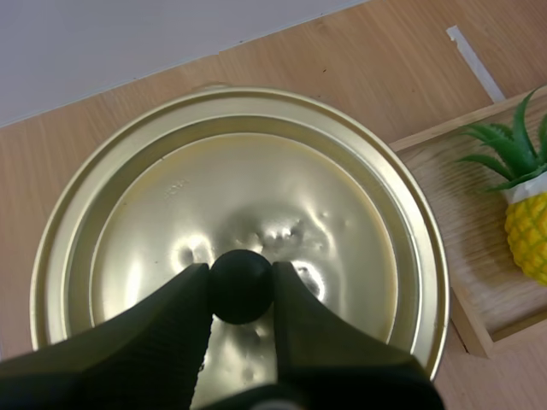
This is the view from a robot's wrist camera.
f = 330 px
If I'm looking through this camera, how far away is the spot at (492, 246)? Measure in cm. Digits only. 24.9
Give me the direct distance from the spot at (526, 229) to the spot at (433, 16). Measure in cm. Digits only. 22.3
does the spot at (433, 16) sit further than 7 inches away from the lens yes
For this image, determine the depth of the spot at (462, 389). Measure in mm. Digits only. 231
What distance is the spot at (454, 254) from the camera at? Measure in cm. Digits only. 24.7
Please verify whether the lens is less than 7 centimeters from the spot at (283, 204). no
